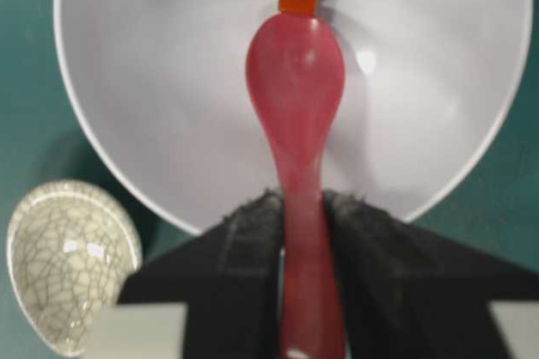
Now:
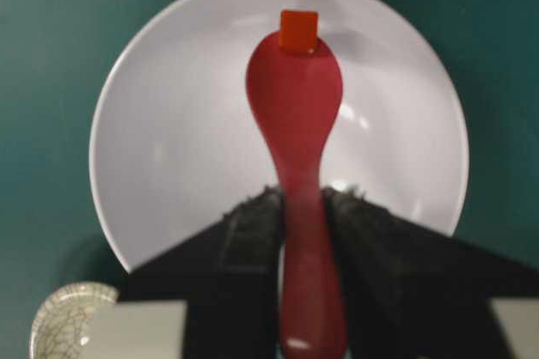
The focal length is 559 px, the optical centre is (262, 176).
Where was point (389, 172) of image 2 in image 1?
[427, 48]
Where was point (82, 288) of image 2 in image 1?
[61, 187]
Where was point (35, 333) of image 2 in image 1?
[12, 238]
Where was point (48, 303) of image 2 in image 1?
[24, 204]
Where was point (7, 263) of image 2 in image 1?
out of view
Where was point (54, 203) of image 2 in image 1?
[27, 90]
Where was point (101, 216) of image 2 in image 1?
[72, 96]
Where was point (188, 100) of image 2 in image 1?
out of view
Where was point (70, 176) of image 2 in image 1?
[44, 57]
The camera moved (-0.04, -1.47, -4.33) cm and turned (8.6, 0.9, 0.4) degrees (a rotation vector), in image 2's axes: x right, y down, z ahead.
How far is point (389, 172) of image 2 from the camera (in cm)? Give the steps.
Same point in image 1: (427, 48)
Lens distortion: small
With the camera's turn undone = (427, 48) rotated by (-8.6, -0.9, -0.4) degrees = (413, 133)
Shift in y = 133 − 172 = -39 px
Pixels from centre = 133 − 176 = -43 px
Depth = (focal length × move down − pixels from centre × move ahead) ÷ shift = (559 × (-1.47) − (-43) × (-4.33)) ÷ (-39) = (-821.73 − 186.19) ÷ (-39) = -1007.92 ÷ (-39) = 25.8 cm
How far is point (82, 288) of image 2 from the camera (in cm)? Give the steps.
Same point in image 1: (61, 187)
Lens distortion: small
With the camera's turn undone = (61, 187) rotated by (-8.6, -0.9, -0.4) degrees = (48, 274)
Shift in x = 48 − 82 = -34 px
Pixels from centre = 48 − 262 = -214 px
Depth = (focal length × move right − pixels from centre × move ahead) ÷ shift = (559 × (-0.04) − (-214) × (-4.33)) ÷ (-34) = (-22.36 − 926.62) ÷ (-34) = -948.98 ÷ (-34) = 27.9 cm
